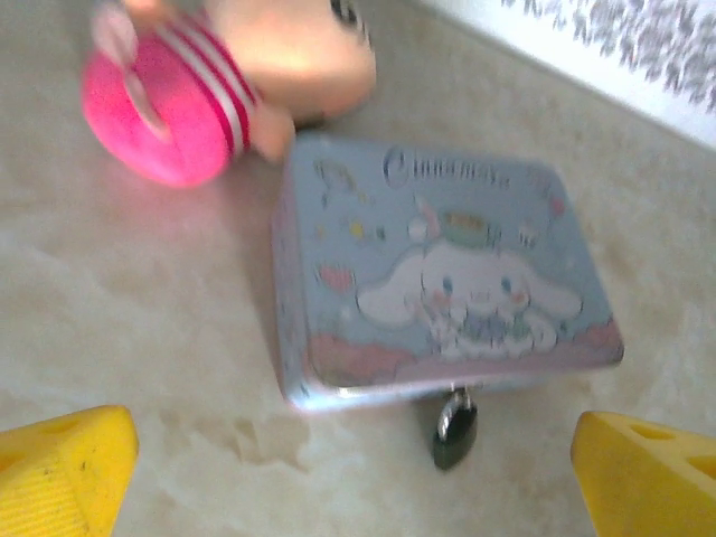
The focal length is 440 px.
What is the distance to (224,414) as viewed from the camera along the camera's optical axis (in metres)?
0.225

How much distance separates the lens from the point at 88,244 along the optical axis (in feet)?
0.783

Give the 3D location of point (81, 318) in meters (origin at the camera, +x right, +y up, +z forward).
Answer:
(-0.137, -0.023, 0.222)

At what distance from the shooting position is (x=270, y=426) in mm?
230

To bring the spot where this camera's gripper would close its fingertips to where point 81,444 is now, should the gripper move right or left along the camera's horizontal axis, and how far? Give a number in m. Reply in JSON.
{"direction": "left", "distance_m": 0.049}

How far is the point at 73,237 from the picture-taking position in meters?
0.237

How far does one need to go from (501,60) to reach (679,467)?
46.4cm

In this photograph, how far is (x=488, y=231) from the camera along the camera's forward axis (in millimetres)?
235

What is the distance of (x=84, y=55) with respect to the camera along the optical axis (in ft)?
0.946

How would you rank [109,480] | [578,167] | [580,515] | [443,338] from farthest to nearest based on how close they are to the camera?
[578,167], [580,515], [443,338], [109,480]

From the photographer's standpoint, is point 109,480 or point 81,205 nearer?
point 109,480

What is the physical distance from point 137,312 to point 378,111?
239mm

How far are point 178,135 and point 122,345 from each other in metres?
0.110

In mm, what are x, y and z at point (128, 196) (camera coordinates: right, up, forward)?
(-131, 45, 257)

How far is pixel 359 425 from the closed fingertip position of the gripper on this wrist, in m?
0.160

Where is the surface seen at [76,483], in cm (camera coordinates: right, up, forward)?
(-4.8, -3.7, 7.6)

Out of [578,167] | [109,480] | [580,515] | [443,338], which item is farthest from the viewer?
[578,167]

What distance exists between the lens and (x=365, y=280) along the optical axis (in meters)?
0.199

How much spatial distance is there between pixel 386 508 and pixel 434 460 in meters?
0.037

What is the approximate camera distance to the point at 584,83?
480 millimetres

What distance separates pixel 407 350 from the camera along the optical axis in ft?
0.627

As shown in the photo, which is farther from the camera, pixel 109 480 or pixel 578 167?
pixel 578 167

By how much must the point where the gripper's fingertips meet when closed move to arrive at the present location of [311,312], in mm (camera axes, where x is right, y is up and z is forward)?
(-17, 17, 91)

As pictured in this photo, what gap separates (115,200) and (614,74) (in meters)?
0.502

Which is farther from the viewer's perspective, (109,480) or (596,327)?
(596,327)

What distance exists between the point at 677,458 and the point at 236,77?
0.804ft

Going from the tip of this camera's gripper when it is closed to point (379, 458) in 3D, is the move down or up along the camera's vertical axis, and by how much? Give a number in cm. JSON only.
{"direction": "down", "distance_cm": 6.8}
